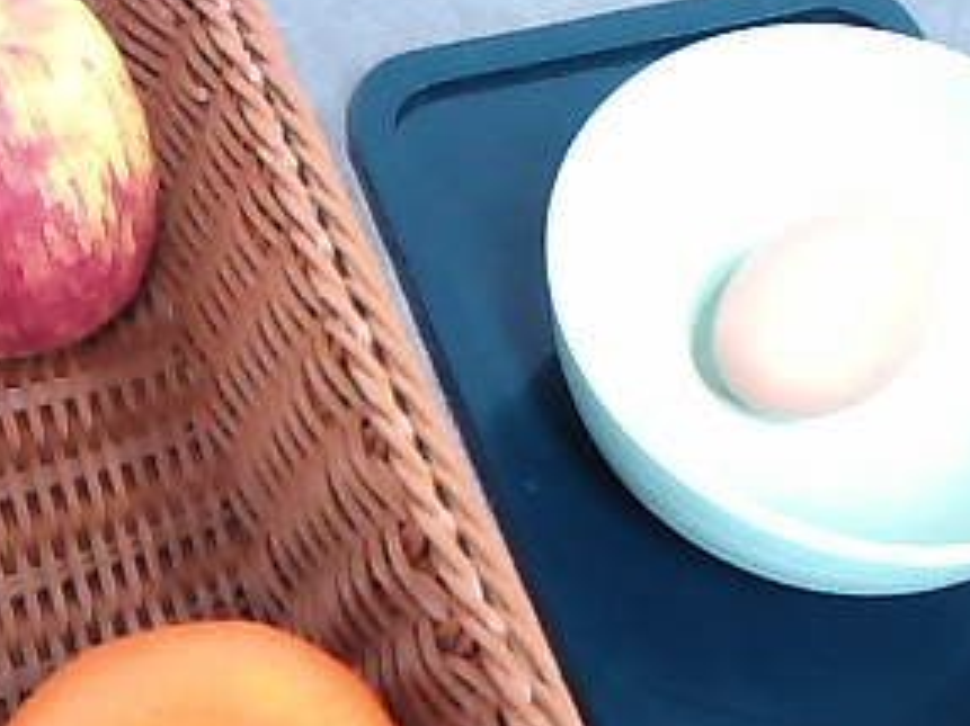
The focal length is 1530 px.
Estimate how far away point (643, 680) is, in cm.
33.8
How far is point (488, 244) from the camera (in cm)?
38.7
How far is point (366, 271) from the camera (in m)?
0.305
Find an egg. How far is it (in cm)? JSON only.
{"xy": [822, 308], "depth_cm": 36.0}
